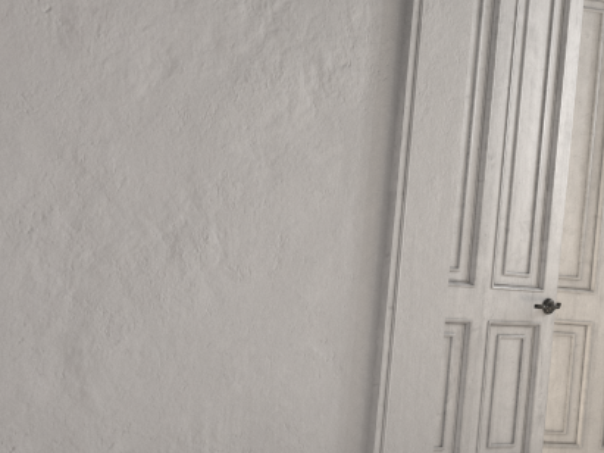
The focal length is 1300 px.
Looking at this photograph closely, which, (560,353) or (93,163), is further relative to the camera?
(560,353)

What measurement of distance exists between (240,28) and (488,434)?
2378mm

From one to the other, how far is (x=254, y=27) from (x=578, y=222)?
2518 mm

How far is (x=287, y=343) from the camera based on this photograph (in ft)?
18.2

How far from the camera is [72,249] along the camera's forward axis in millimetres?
4927

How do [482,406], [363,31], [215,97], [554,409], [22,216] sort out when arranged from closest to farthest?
[22,216] < [215,97] < [363,31] < [482,406] < [554,409]

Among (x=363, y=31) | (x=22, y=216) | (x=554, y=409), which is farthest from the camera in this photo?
(x=554, y=409)

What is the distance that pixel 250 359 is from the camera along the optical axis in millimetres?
5425

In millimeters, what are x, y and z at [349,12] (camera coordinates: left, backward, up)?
(-205, -5652, 919)

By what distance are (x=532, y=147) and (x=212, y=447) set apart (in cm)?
227

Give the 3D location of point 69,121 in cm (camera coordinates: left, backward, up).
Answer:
(85, -490, 38)

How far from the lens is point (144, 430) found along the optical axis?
514cm

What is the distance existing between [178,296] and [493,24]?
6.97ft

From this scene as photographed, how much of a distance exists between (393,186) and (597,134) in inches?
69.9

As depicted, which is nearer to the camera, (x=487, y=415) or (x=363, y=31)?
(x=363, y=31)

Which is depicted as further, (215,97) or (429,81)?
(429,81)

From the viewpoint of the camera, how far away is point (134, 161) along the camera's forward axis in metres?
5.07

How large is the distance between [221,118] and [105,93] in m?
0.52

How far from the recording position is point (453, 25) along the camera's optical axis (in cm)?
602

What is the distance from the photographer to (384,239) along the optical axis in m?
5.83

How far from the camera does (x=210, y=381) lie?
5.31 m

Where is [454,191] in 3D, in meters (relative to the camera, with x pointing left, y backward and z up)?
(-0.72, -6.07, 0.16)

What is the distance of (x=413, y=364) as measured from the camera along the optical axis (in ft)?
19.6
